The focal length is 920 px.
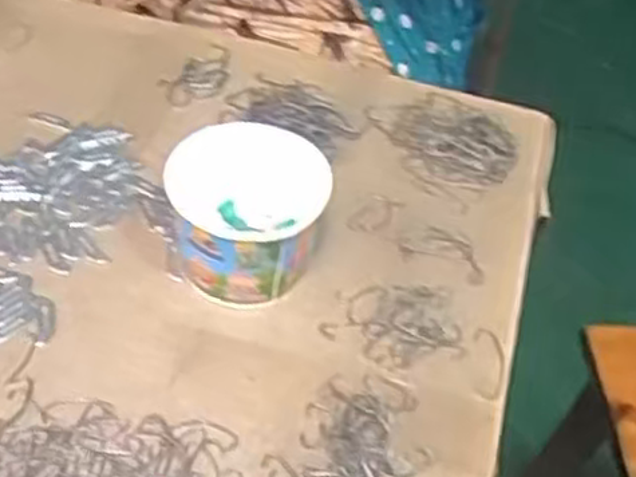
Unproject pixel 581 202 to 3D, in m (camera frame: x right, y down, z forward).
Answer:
(0.579, -0.079, 2.057)

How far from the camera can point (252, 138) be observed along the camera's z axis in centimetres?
55.6

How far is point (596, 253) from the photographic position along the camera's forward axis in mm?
2153

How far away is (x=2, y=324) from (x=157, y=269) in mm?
99

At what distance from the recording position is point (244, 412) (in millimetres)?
513

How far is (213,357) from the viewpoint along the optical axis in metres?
0.533

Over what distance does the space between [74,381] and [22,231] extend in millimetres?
119

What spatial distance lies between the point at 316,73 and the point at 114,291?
25.5 centimetres

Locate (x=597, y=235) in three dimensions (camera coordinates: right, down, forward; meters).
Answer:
(0.635, -0.009, 2.132)

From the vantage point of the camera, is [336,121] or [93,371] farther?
[336,121]

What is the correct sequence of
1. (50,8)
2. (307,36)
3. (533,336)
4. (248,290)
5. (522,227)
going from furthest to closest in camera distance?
1. (533,336)
2. (307,36)
3. (50,8)
4. (522,227)
5. (248,290)

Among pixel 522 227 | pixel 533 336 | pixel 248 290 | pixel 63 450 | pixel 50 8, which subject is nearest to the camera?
pixel 63 450

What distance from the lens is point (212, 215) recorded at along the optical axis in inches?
23.48

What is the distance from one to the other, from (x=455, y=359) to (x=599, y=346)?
10.45 inches

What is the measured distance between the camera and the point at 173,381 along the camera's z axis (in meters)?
0.522

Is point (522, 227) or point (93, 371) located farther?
point (522, 227)

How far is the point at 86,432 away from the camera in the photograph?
0.494 meters

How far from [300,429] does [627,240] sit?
179.5cm

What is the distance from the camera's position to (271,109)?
0.671 metres

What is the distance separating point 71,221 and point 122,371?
0.392 ft

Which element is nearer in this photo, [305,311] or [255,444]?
[255,444]

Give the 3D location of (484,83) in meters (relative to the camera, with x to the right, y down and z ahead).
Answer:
(0.309, -0.288, 1.723)

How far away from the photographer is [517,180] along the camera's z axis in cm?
65.7
